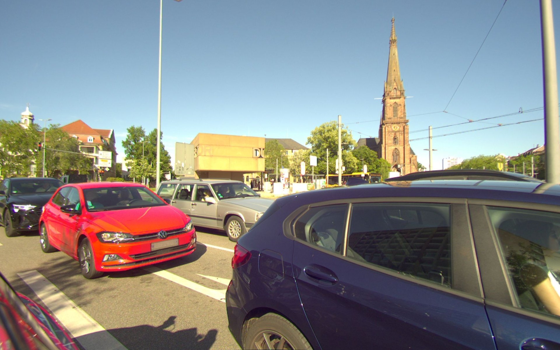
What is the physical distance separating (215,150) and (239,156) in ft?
10.6

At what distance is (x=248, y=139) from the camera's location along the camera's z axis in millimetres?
40079

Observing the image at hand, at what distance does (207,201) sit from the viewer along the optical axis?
8.04 metres

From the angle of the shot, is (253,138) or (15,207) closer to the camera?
(15,207)

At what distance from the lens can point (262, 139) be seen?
134 feet

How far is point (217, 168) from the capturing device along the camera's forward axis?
38.3 m

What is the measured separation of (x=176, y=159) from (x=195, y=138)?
1065 inches

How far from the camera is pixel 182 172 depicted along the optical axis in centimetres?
1482

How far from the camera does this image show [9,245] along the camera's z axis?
685 cm

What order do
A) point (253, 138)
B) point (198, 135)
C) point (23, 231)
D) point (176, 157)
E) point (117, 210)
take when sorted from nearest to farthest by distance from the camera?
point (117, 210)
point (23, 231)
point (176, 157)
point (198, 135)
point (253, 138)

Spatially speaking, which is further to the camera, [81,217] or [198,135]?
[198,135]

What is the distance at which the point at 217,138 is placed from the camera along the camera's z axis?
126 feet

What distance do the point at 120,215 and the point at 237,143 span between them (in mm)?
35314

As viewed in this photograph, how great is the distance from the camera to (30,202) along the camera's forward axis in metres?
7.87

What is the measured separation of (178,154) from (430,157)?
25914mm

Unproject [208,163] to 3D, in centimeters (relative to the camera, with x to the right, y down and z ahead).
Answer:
(-881, -136, 3788)

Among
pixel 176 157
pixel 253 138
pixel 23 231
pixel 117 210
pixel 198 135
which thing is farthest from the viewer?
pixel 253 138

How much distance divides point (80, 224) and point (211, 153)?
34.2m

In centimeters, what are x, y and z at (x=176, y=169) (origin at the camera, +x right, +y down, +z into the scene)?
(-496, -24, 1458)

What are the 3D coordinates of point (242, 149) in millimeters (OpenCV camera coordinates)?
(-4490, -3211, 39729)

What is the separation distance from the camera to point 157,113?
16.3 metres

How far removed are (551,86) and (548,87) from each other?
6 centimetres

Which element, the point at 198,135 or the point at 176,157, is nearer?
the point at 176,157
